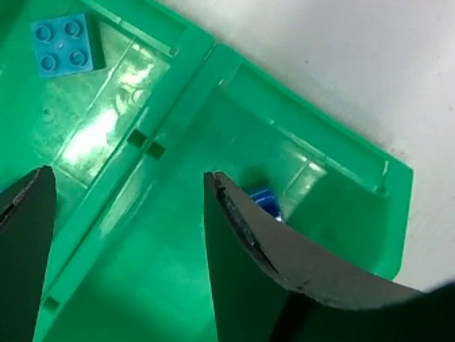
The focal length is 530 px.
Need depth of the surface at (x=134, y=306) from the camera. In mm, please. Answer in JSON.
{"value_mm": 326}
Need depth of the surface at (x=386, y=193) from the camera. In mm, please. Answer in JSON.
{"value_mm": 267}
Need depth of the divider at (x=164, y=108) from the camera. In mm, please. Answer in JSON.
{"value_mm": 227}
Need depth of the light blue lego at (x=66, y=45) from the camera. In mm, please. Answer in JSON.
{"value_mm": 271}
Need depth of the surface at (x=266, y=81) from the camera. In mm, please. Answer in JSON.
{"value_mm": 269}
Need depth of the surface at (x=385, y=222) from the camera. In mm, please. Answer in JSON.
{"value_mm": 258}
